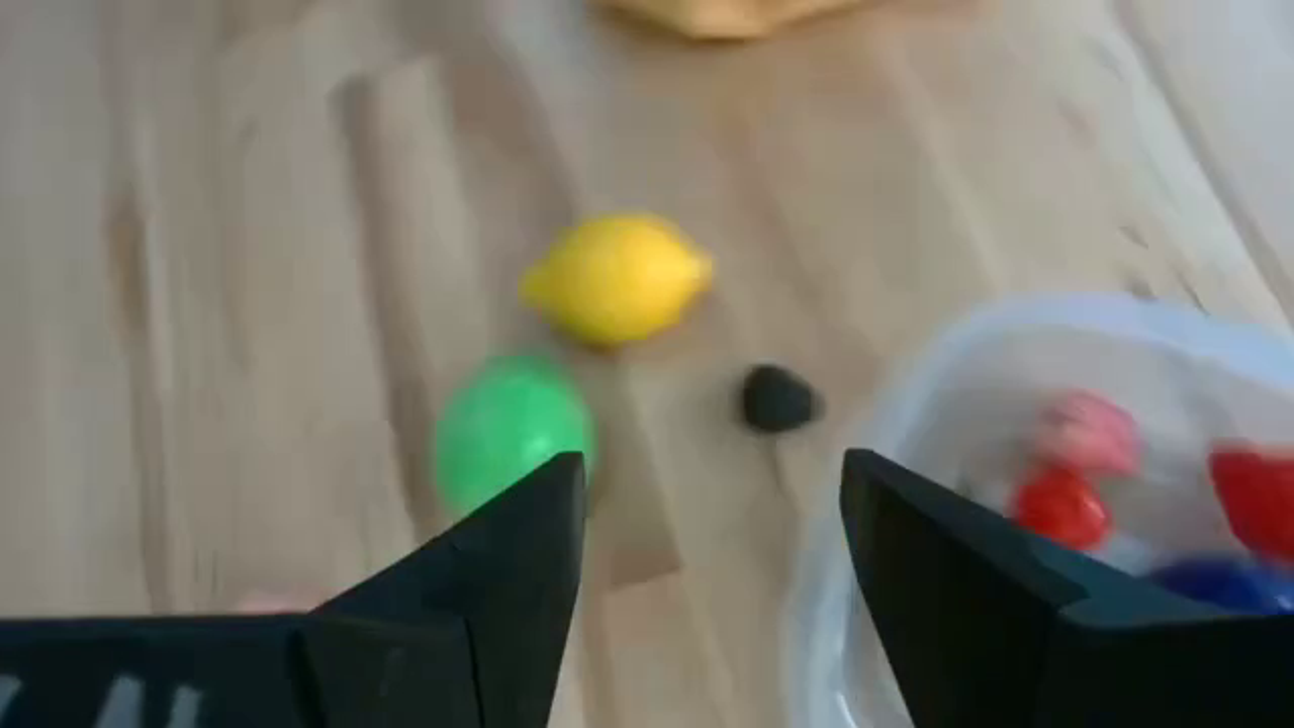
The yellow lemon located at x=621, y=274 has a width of 45 mm.
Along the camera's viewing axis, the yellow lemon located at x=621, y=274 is 207 mm out.
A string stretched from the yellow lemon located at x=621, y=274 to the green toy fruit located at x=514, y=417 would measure 56 mm.
